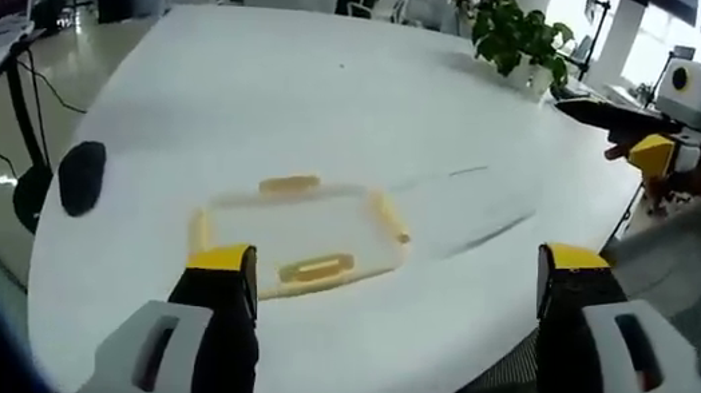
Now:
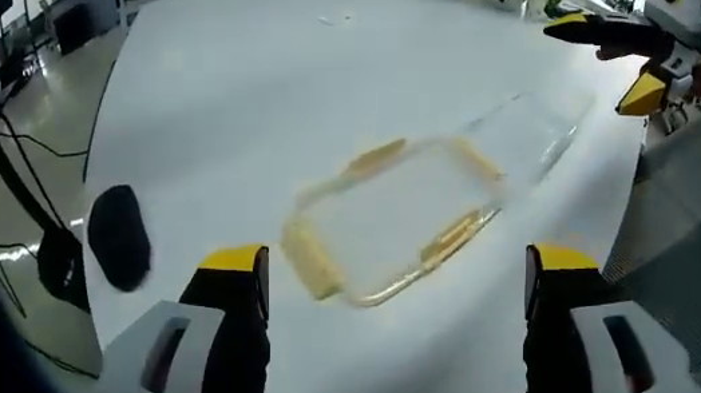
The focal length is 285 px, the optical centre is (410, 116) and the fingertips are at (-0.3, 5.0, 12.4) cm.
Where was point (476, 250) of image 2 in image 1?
[346, 295]
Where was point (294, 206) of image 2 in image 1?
[207, 204]
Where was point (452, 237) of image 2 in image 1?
[316, 271]
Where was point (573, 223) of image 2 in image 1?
[478, 303]
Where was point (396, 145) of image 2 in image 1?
[307, 180]
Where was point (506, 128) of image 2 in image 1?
[438, 197]
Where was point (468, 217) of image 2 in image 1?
[338, 258]
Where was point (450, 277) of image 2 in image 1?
[312, 310]
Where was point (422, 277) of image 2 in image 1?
[282, 297]
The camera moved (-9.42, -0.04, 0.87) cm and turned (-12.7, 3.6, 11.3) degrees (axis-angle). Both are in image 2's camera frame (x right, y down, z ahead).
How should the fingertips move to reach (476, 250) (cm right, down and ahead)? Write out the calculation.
Match in image 1: (346, 295)
Lens distortion: too large to triangulate
Depth ≈ 20.9 cm
Right of the camera ≈ 5.4 cm
Down from the camera ≈ 11.0 cm
From the fingertips = (right, down, depth) - fingertips = (5.4, 11.0, 20.9) - (-0.3, 5.0, 12.4) = (5.7, 6.0, 8.5) cm
If I closed now, would that point be between the fingertips? no
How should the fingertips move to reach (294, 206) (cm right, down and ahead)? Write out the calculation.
Match in image 1: (207, 204)
Lens distortion: too large to triangulate
Depth ≈ 21.4 cm
Right of the camera ≈ -9.6 cm
Down from the camera ≈ 7.5 cm
From the fingertips = (right, down, depth) - fingertips = (-9.6, 7.5, 21.4) - (-0.3, 5.0, 12.4) = (-9.3, 2.5, 9.0) cm
If I closed now, would that point be between the fingertips? no
